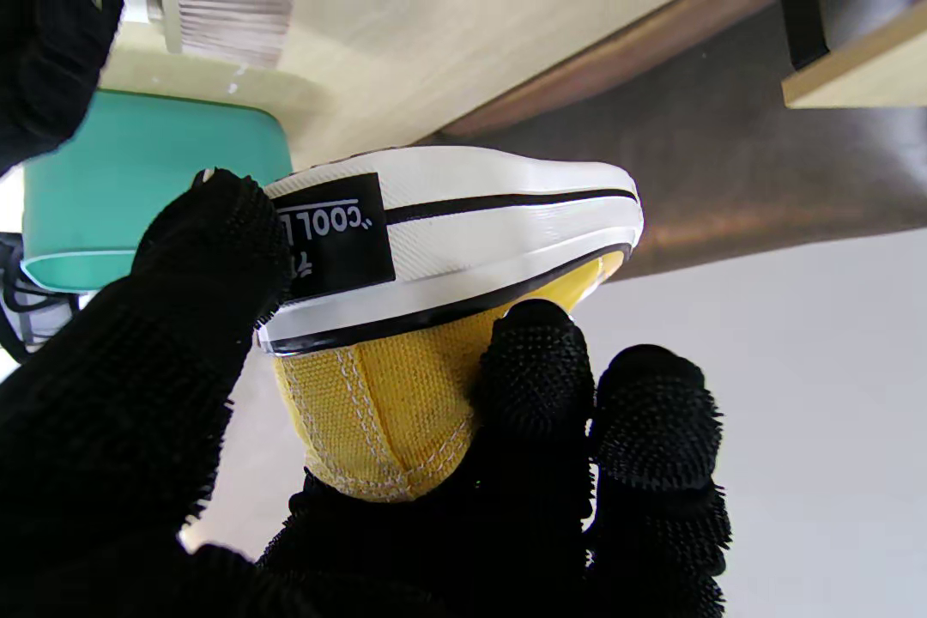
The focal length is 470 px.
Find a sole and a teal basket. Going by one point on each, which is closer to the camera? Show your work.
Sole: at (489, 220), depth ≈ 11.9 cm
Teal basket: at (149, 140), depth ≈ 38.9 cm
Compare the depths: 11.9 < 38.9
Closer: sole
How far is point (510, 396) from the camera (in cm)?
9.9
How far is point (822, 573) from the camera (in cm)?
34.3
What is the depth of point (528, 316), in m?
0.10
